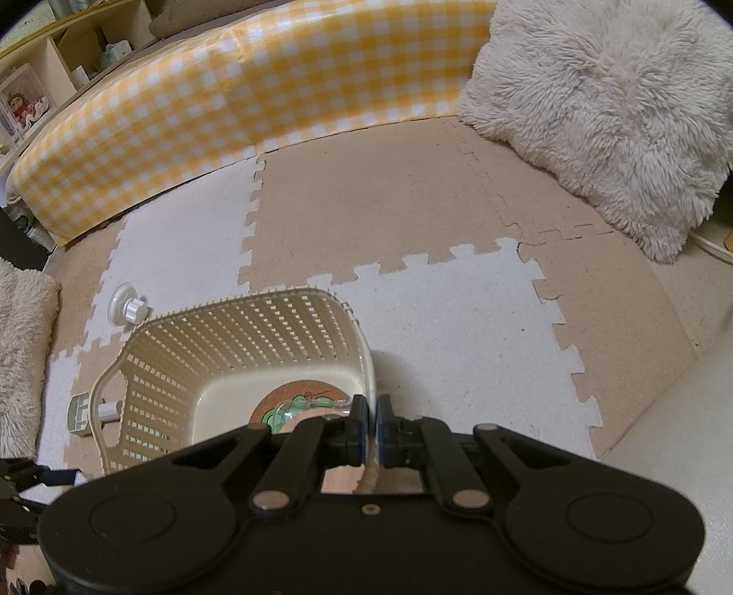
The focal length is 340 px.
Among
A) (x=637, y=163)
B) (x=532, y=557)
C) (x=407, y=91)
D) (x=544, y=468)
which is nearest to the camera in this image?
(x=532, y=557)

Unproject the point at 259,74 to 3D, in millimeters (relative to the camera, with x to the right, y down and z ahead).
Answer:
(-152, -320, 347)

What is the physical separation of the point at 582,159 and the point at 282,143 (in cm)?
42.3

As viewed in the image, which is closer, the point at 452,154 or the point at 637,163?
the point at 637,163

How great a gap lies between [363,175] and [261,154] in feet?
0.658

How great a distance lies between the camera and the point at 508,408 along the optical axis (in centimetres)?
23.8

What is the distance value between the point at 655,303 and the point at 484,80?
1.114 feet

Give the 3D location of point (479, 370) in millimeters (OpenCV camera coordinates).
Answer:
(82, 42, 257)

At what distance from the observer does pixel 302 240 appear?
36.1 centimetres

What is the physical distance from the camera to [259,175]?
448mm

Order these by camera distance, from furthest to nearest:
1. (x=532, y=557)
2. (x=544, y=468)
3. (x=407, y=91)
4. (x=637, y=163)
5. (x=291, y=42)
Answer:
(x=407, y=91), (x=291, y=42), (x=637, y=163), (x=544, y=468), (x=532, y=557)

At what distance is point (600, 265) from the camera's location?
0.285 metres

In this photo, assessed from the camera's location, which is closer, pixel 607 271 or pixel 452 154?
pixel 607 271

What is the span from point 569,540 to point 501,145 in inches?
18.59

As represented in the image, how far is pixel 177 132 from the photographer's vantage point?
0.393 metres

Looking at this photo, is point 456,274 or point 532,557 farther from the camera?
point 456,274

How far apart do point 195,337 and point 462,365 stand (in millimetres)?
211

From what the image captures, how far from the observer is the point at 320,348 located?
258 mm

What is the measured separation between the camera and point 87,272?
43.6 cm

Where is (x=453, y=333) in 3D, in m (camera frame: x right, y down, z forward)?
(0.065, 0.014, 0.277)

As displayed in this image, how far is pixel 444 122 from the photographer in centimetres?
44.7

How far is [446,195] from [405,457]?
330 mm

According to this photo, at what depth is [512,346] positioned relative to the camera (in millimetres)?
262
